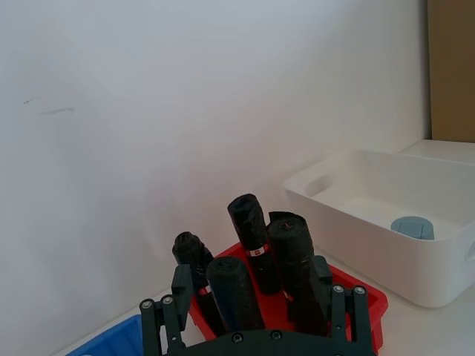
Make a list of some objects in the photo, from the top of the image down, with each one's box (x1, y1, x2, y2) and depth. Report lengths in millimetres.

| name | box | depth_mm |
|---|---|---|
| brown cardboard box | [428, 0, 475, 142] | 667 |
| white plastic bin | [284, 151, 475, 307] | 615 |
| black plastic bag roll | [228, 194, 281, 294] | 394 |
| black plastic bag roll | [267, 212, 328, 335] | 310 |
| grey-blue cylindrical object | [391, 217, 434, 240] | 370 |
| black plastic bag roll | [172, 232, 226, 336] | 354 |
| red plastic bin | [189, 243, 388, 353] | 427 |
| black plastic bag roll | [206, 257, 265, 332] | 274 |

